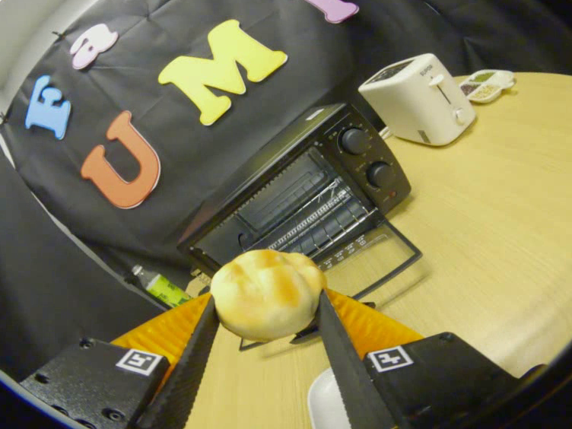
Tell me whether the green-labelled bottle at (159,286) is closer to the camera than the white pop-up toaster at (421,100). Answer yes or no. No
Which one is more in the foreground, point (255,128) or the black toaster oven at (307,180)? Closer: the black toaster oven at (307,180)
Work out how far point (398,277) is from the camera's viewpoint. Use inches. 10.6 in, roughly.
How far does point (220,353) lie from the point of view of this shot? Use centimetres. Around 35.7 cm.
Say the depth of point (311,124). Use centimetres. Its depth is about 30.8 cm.
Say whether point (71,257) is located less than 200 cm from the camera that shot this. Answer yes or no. Yes
